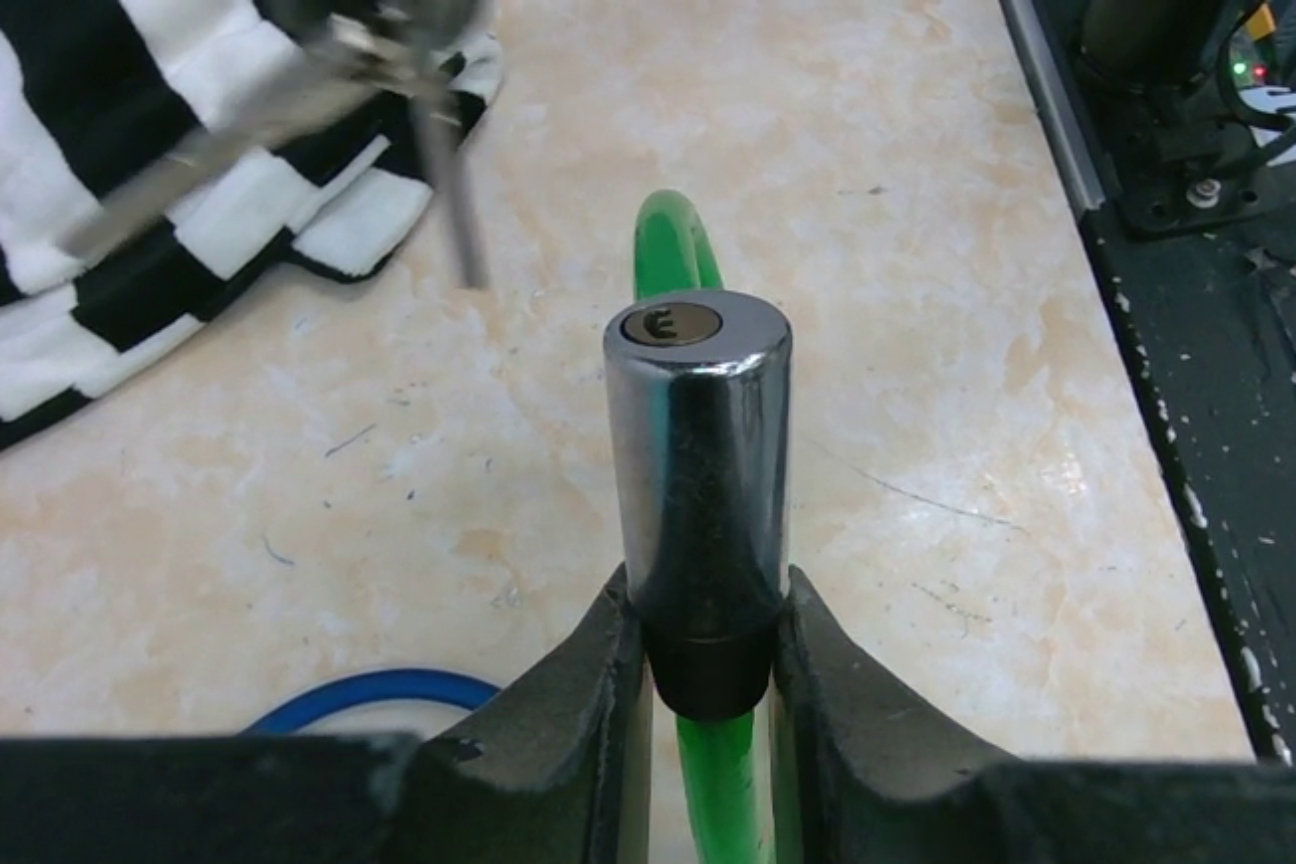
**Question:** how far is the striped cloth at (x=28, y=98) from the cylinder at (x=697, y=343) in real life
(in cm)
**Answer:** ~43.4 centimetres.

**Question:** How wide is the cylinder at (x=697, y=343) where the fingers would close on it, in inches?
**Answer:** ~0.8 inches.

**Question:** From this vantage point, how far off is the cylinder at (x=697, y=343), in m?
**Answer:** ~0.093 metres.

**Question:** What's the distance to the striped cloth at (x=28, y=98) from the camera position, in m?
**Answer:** ~0.371 metres.

